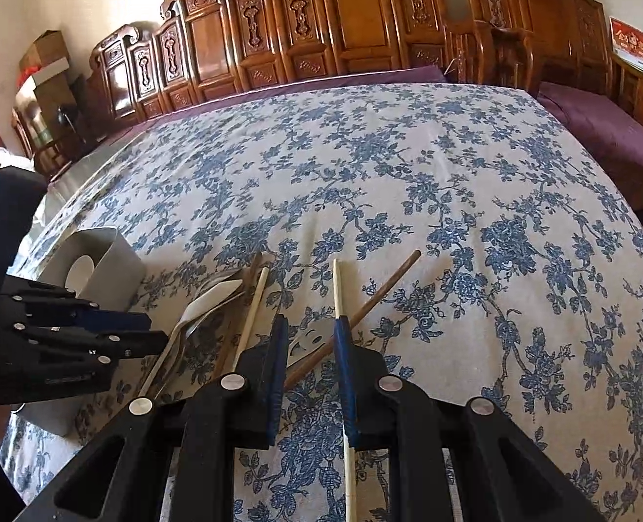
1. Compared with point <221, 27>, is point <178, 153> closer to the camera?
yes
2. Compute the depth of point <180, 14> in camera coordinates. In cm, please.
98.9
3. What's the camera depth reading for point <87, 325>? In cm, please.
16.1
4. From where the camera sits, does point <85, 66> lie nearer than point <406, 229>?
no
